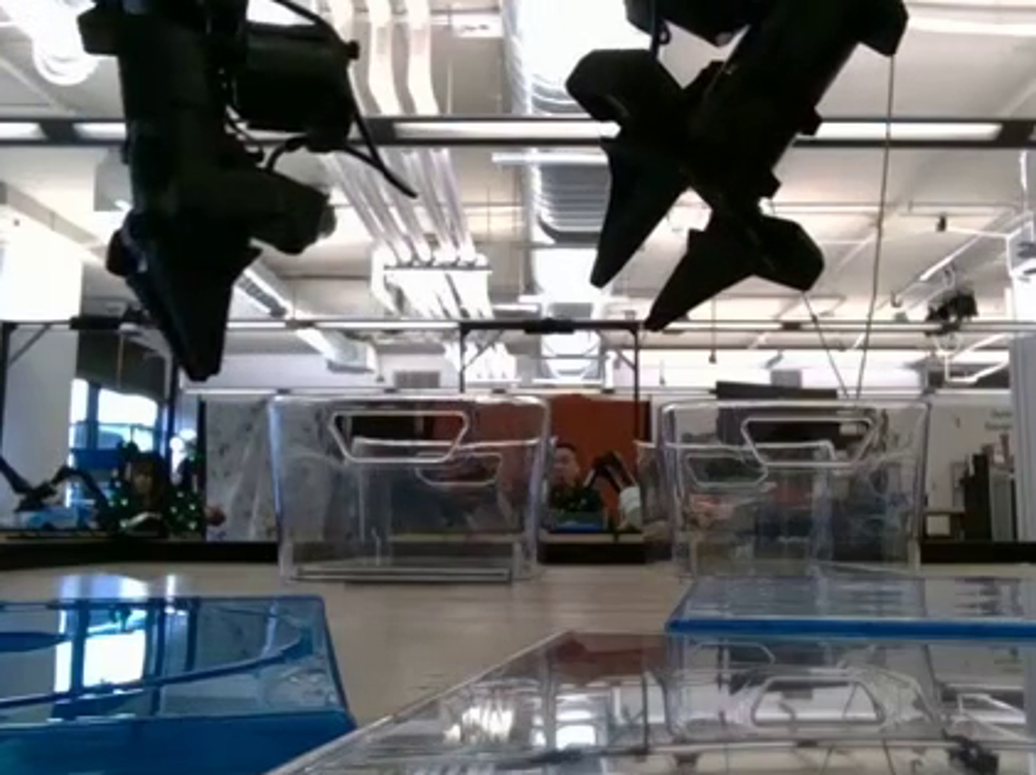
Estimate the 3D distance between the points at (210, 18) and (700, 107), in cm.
30.4
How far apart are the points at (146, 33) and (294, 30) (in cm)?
9.1
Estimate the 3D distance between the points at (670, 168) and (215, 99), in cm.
28.4
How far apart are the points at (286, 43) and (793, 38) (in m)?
0.304
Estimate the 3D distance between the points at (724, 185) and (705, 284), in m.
0.054
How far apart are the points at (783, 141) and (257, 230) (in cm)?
33.5
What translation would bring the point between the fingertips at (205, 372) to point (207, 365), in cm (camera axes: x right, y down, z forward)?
0.7, -0.3, -1.3
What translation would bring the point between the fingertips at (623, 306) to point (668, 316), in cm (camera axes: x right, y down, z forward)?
2.6, 0.4, 0.8
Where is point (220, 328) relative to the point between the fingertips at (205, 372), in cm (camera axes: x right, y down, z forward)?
1.4, -2.5, -1.3
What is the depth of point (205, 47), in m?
0.481
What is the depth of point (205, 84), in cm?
47.8
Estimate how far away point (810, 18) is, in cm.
42.3
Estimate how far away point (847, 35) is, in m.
0.431
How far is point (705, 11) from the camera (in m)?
0.447
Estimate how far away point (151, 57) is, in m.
0.463
